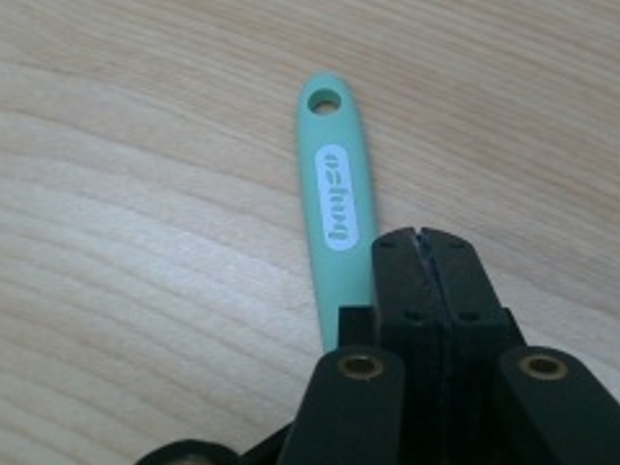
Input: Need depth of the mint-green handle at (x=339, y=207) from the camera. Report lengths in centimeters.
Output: 10.7 centimeters
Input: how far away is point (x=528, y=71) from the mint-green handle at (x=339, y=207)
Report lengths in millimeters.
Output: 62 millimeters
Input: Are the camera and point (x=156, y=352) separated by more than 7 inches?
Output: Nope
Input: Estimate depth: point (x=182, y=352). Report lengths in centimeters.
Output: 11.8 centimeters
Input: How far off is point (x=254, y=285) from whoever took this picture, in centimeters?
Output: 12.1 centimeters
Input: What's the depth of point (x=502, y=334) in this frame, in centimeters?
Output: 7.4 centimeters
